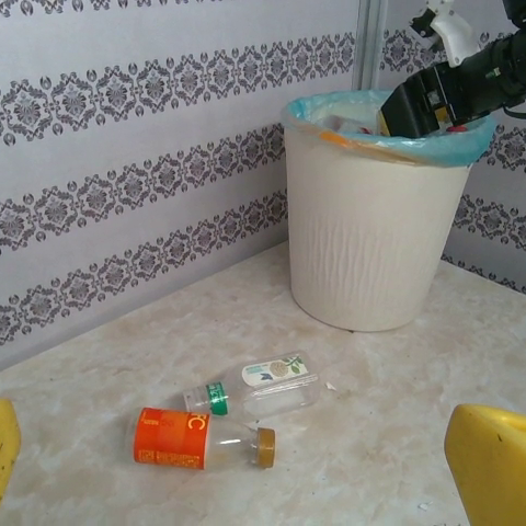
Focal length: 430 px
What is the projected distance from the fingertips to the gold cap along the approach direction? 0.256m
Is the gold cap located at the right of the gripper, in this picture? yep
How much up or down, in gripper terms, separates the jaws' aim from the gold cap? down 0.300m
